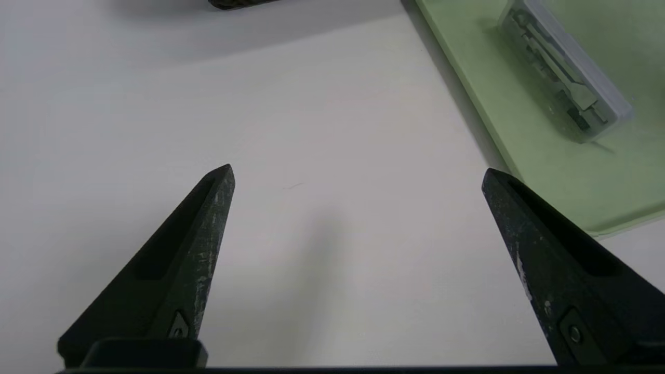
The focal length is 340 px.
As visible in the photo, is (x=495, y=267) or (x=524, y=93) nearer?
(x=495, y=267)

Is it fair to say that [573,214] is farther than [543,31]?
No

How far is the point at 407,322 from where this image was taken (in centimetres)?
19.7

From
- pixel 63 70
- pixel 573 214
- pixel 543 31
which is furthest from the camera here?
pixel 63 70

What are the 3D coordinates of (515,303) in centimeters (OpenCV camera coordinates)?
(11.1, 6.9, 20.2)

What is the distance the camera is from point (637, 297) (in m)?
0.069

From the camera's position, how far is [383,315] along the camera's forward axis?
19.9 cm

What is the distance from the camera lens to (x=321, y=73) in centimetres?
26.7

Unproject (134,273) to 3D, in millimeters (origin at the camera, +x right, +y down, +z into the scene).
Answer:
(-44, 19, 74)

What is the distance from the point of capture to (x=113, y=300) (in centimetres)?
6.8

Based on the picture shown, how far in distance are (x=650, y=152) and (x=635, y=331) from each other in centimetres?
25.1

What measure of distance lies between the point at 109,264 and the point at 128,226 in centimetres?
2.5

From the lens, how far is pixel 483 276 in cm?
20.8

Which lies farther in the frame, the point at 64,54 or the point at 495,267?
the point at 64,54

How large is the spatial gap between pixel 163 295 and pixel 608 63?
13.78 inches

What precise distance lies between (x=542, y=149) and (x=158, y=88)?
11.52 inches

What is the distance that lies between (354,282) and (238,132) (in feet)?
0.443

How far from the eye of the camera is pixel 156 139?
9.56 inches

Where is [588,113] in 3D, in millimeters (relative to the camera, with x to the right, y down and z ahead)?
(178, -53, 230)

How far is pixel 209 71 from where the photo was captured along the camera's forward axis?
0.267m

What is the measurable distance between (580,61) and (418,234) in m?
0.164

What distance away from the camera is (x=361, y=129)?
0.247m

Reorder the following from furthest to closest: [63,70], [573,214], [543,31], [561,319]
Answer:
[63,70], [543,31], [573,214], [561,319]
